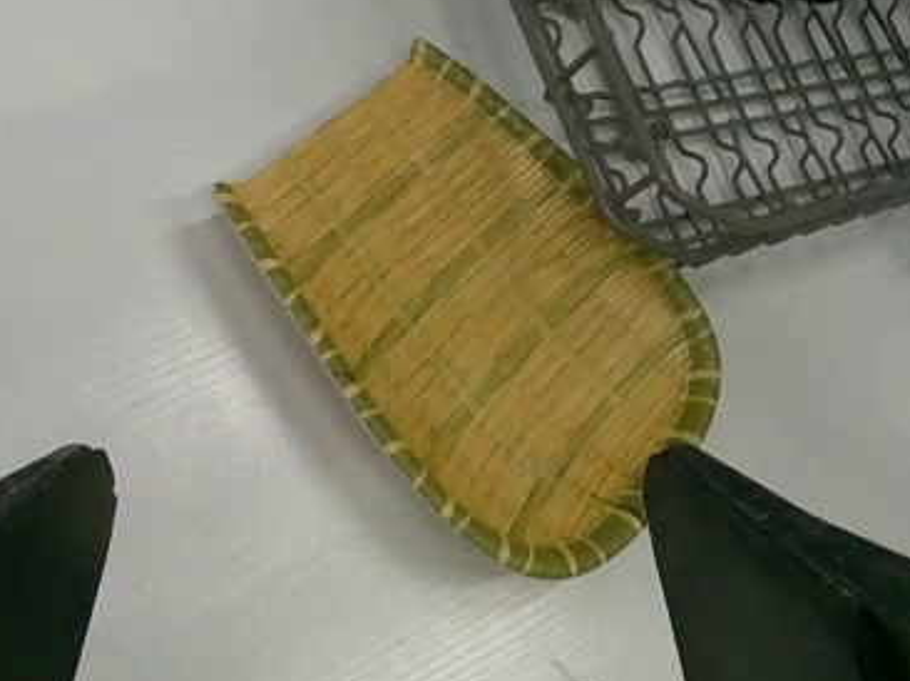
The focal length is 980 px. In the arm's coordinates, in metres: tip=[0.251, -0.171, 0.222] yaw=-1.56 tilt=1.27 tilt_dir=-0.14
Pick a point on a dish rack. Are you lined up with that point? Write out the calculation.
Dish rack: pixel (734, 125)
Where the gripper would land if lowered straight down: (142, 597)
Error right in the picture ≈ 0.285 m
Error up in the picture ≈ 0.253 m
Picture right, in the arm's axes = (cos(yaw), sin(yaw)) = (cos(-1.56), sin(-1.56)) = (0.011, -1.000)
Picture up, in the arm's axes = (-sin(yaw), cos(yaw)) = (1.000, 0.011)
Move = error right × picture right + error up × picture up = 0.285 × (0.011, -1.000) + 0.253 × (1.000, 0.011) = (0.256, -0.282) m
New position = tip + move = (0.251, -0.171) + (0.256, -0.282) = (0.507, -0.453) m
Distance to move = √(0.256² + (-0.282)²) = 0.381 m
Lined up (within 0.02 m)? 0.381 ≥ 0.02, so no
